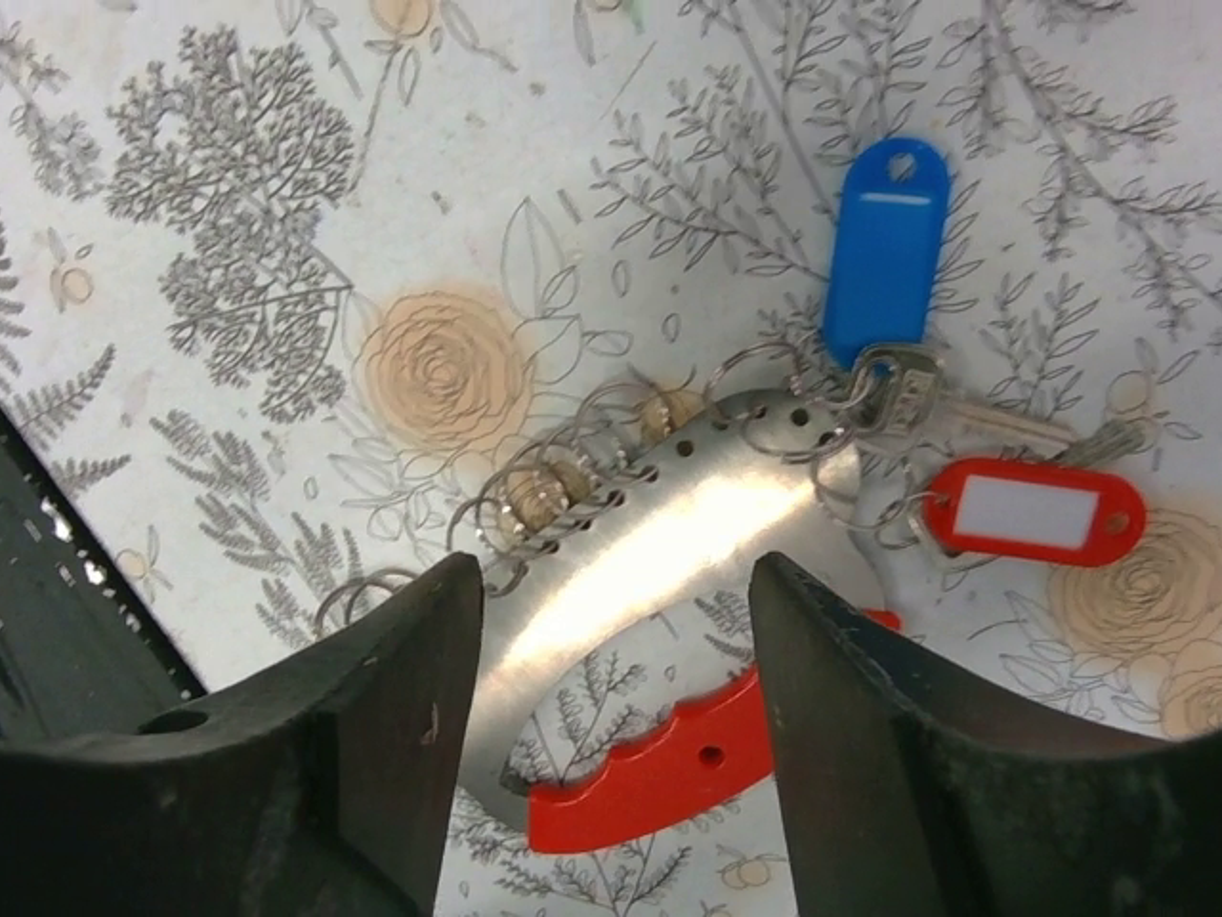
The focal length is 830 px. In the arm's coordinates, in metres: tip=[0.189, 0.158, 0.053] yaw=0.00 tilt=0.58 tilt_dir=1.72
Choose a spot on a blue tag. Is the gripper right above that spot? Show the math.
Blue tag: at (894, 190)
Spot straight below the gripper: (636, 485)
Offset right in the picture ≈ 0.053 m
Offset up in the picture ≈ 0.065 m
Picture right, in the arm's axes = (cos(yaw), sin(yaw)) = (cos(0.00), sin(0.00)) = (1.000, 0.000)
Picture up, in the arm's axes = (-sin(yaw), cos(yaw)) = (0.000, 1.000)
Move = offset right * picture right + offset up * picture up = 0.053 * (1.000, 0.000) + 0.065 * (0.000, 1.000) = (0.053, 0.065) m
New position = tip + move = (0.189, 0.158) + (0.053, 0.065) = (0.242, 0.223) m
Length of the move = sqrt(0.053^2 + 0.065^2) = 0.084 m
Lined up (within 0.02 m)? 0.084 >= 0.02, so no
